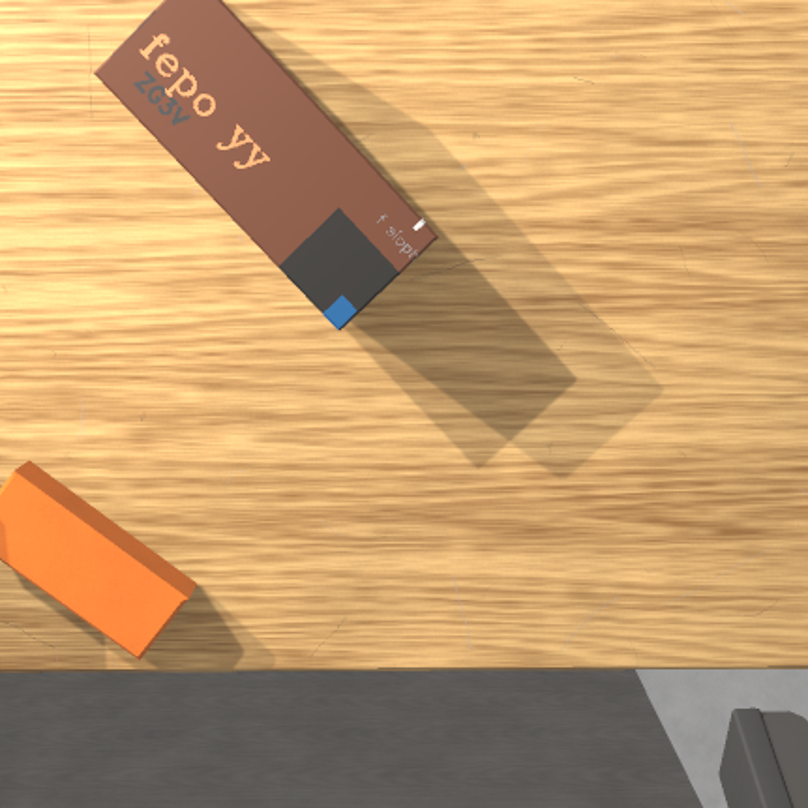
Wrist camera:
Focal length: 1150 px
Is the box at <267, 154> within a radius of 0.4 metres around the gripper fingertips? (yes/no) yes
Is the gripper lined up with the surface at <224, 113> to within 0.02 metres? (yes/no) no
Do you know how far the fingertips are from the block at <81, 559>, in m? about 0.290 metres
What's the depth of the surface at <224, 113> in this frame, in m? about 0.327 metres
